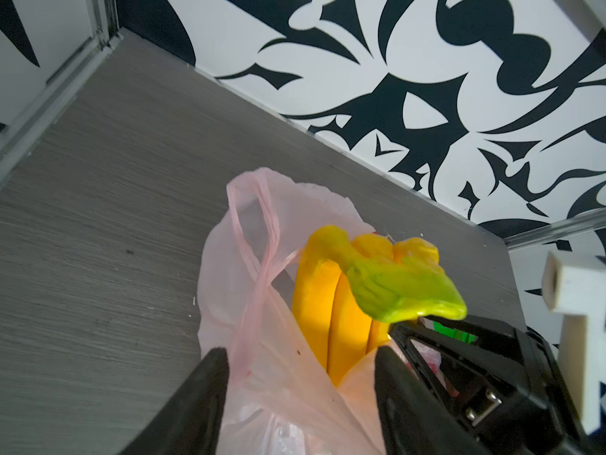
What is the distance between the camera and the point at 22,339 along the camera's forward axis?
10.26 inches

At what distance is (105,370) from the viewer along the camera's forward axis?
0.933 ft

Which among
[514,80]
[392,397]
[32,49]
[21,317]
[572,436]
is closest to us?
[392,397]

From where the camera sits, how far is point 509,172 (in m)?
0.63

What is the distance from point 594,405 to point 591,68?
535 mm

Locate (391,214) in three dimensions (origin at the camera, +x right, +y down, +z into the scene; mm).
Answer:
(209, -30, 605)

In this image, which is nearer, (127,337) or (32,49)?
(127,337)

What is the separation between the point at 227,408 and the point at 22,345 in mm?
242

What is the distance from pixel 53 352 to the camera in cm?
26.9

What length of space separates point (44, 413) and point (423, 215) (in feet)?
2.40

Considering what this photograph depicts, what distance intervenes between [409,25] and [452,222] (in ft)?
1.64

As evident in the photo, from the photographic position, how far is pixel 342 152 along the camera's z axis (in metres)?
0.61

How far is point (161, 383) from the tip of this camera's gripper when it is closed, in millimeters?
293

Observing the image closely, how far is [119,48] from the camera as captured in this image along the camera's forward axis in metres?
0.41

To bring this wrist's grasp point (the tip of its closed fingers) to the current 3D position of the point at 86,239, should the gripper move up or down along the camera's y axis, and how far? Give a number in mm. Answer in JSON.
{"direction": "up", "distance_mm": 33}

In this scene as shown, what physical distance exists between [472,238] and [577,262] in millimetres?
683

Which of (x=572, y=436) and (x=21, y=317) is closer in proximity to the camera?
(x=572, y=436)

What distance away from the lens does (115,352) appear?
11.52 inches

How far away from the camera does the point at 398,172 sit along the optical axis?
0.67 metres

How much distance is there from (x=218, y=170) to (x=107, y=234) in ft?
0.59

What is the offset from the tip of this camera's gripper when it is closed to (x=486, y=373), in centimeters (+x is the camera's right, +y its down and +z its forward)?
(12.1, 4.0, 7.3)

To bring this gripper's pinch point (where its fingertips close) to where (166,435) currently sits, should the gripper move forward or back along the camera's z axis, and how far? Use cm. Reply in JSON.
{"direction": "back", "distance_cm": 3.7}

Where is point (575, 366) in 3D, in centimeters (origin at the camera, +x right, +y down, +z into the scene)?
(16.1, 7.7, 15.6)

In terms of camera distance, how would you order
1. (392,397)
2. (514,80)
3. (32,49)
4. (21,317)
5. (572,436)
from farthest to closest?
(514,80), (32,49), (21,317), (572,436), (392,397)

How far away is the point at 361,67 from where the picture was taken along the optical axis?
0.46 meters

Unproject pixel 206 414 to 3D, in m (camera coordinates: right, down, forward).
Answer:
(-0.029, 0.053, 0.079)
